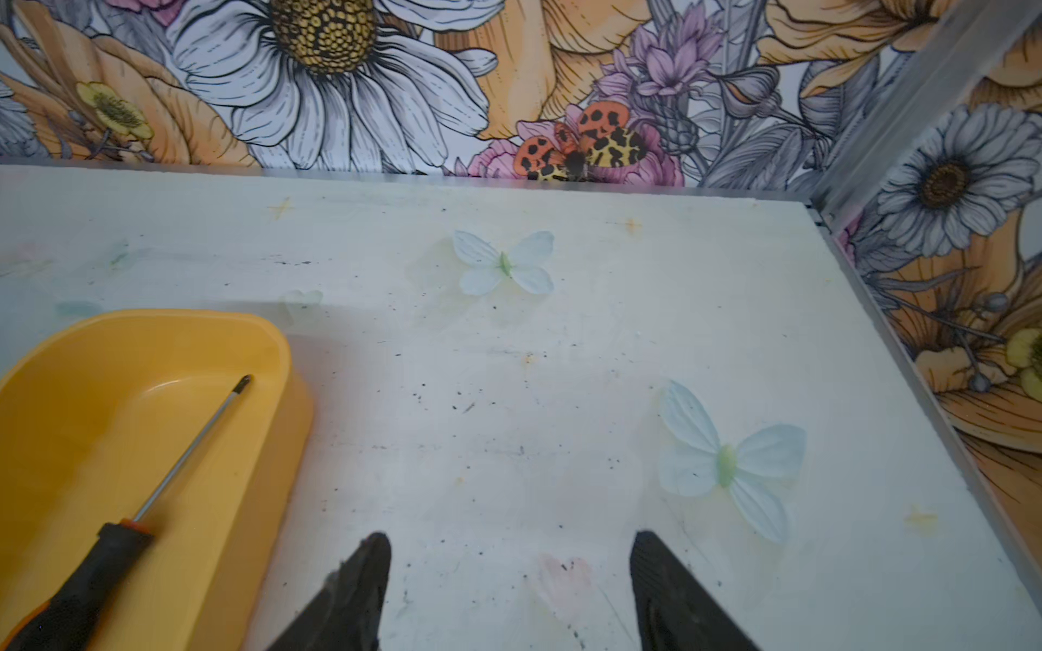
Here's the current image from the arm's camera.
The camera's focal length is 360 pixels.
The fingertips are 150 mm off the work surface.
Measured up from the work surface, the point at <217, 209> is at 0 mm.
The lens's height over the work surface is 257 mm.
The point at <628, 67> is 100 mm above the work surface.
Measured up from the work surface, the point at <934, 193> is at 47 mm.
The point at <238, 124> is 30 mm above the work surface.
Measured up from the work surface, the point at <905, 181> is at 37 mm.
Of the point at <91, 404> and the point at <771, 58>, the point at <771, 58> is higher.
